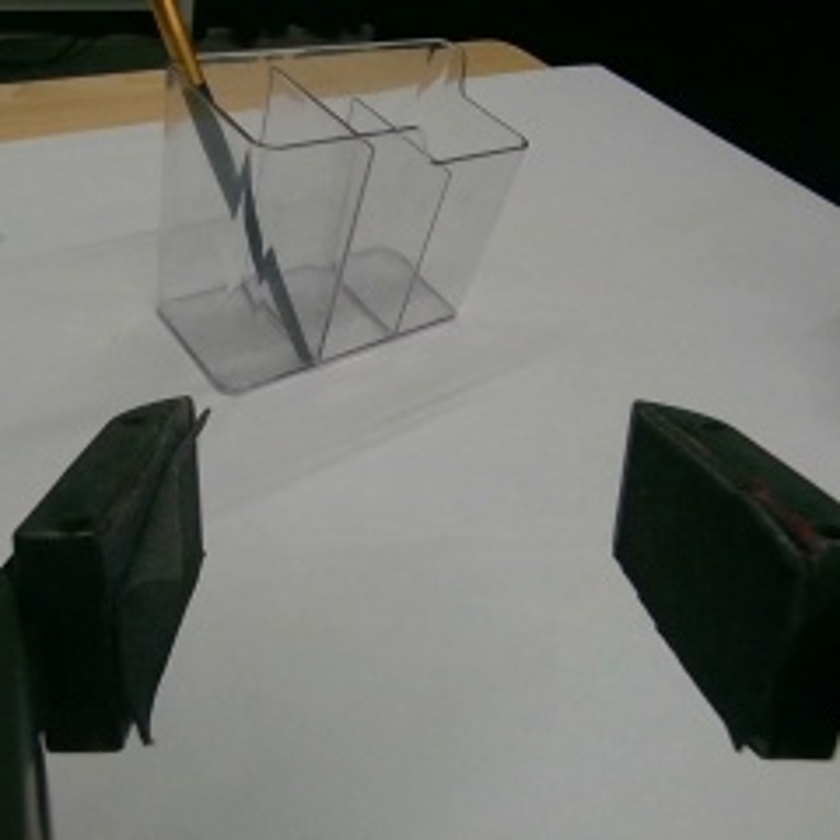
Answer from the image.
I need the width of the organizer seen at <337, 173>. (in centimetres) 13.2 centimetres
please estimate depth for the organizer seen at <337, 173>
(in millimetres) 236 millimetres
